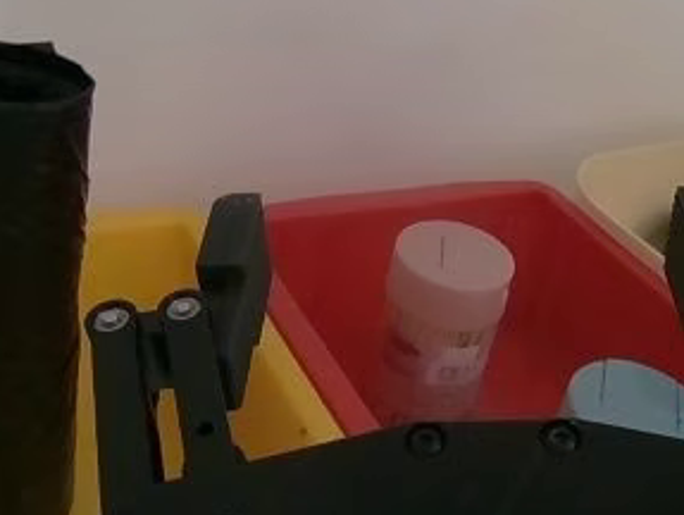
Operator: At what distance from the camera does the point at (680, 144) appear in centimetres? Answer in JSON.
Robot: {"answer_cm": 59.2}
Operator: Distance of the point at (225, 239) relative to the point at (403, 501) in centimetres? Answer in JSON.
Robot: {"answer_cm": 7.2}
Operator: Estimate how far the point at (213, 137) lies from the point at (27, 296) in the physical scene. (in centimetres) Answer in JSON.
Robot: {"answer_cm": 16.5}
